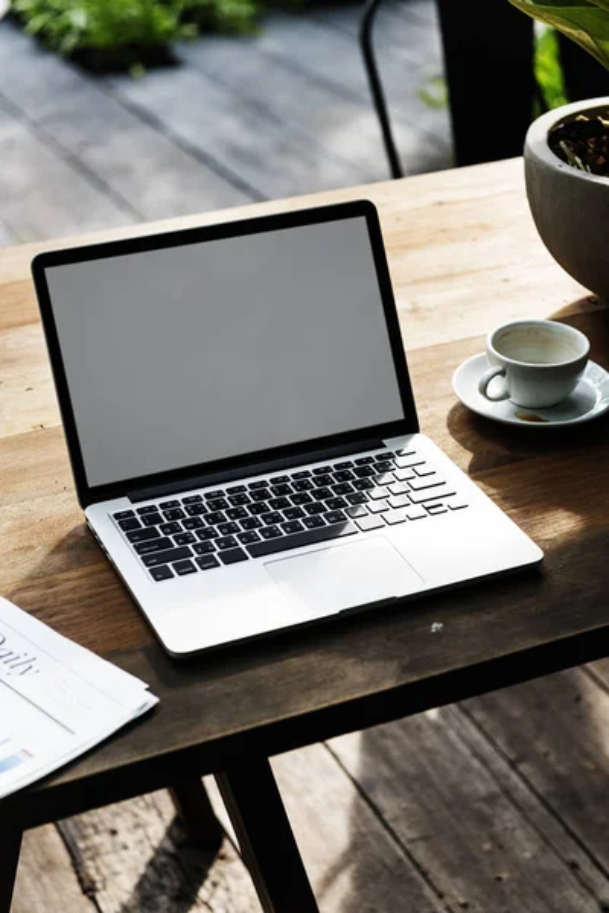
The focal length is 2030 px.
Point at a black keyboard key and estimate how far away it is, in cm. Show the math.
Pixel: (300, 539)
Opposite edges: (248, 551), (353, 527)
Size in the image = √((353 − 248)² + (551 − 527)²) = 108 px
Physical size ≈ 8.4 cm
Depth = focal length × physical size ÷ size in the image = 2030 × 8.4 ÷ 108 = 157.9 cm
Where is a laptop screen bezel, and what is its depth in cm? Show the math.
Pixel: (209, 236)
Opposite edges: (54, 379), (395, 303)
Size in the image = √((395 − 54)² + (379 − 303)²) = 349 px
Physical size ≈ 29.0 cm
Depth = focal length × physical size ÷ size in the image = 2030 × 29.0 ÷ 349 = 168.7 cm
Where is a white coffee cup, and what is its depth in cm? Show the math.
Pixel: (535, 362)
Opposite edges: (480, 378), (588, 349)
Size in the image = √((588 − 480)² + (378 − 349)²) = 112 px
Physical size ≈ 9.7 cm
Depth = focal length × physical size ÷ size in the image = 2030 × 9.7 ÷ 112 = 175.8 cm
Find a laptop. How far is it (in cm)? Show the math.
Pixel: (256, 429)
Opposite edges: (101, 247), (407, 607)
Size in the image = √((407 − 101)² + (607 − 247)²) = 472 px
Physical size ≈ 38.7 cm
Depth = focal length × physical size ÷ size in the image = 2030 × 38.7 ÷ 472 = 166.4 cm
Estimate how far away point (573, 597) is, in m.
1.534
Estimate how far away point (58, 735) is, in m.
1.416
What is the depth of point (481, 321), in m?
1.911
